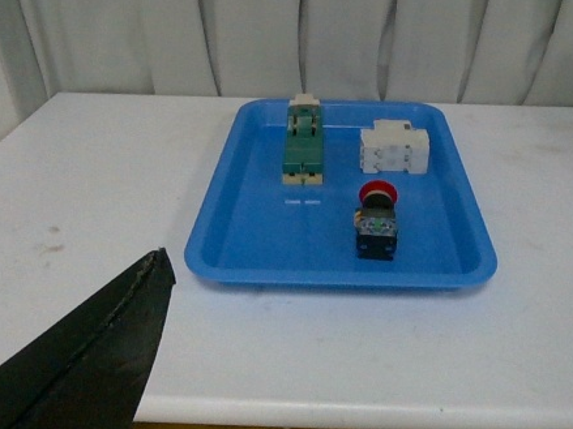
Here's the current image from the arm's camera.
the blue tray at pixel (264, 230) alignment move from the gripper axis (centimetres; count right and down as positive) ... [-7.1, 25.6]
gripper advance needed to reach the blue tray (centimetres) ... 32.2
